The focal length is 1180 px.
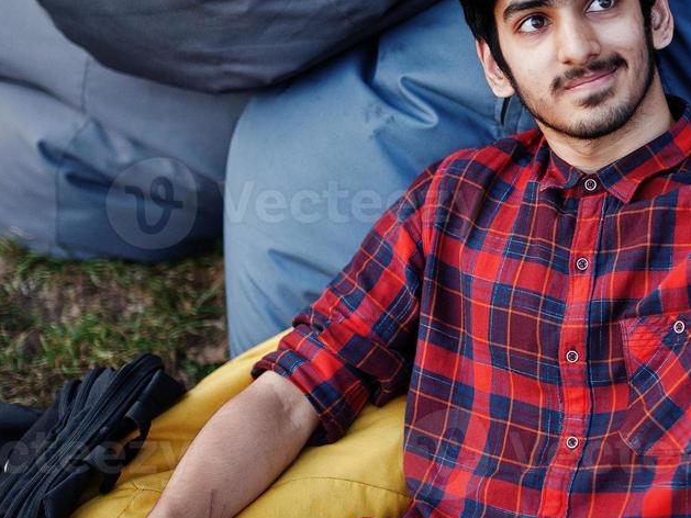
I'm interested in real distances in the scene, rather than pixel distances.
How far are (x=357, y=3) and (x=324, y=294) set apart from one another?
0.44m

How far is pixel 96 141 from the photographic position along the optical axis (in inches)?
86.9

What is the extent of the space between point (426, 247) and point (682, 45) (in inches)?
19.3

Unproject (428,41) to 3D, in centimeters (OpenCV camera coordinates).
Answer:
(13, -33, 176)

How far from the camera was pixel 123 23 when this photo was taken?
1.84 metres

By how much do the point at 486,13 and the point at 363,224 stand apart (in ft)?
1.23

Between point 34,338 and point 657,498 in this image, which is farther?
point 34,338

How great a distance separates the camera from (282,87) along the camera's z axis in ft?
6.32

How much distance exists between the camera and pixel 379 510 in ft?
5.20

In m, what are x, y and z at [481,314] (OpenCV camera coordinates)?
(0.17, 0.07, 1.49)

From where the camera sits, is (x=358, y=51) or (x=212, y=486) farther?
(x=358, y=51)

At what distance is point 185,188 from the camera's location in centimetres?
221

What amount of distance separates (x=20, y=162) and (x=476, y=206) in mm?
1069

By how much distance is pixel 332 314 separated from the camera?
1.58 meters

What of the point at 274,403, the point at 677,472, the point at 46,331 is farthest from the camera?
the point at 46,331

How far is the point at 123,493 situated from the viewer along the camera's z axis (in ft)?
5.27

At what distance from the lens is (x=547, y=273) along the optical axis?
4.78 feet

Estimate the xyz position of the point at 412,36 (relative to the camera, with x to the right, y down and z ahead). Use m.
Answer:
(0.10, -0.34, 1.78)

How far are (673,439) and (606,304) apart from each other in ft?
0.60

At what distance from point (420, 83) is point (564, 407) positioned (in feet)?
1.89

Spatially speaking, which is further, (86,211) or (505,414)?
(86,211)

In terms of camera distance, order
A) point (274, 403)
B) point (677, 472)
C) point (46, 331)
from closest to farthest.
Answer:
point (677, 472)
point (274, 403)
point (46, 331)

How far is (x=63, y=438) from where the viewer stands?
65.0 inches
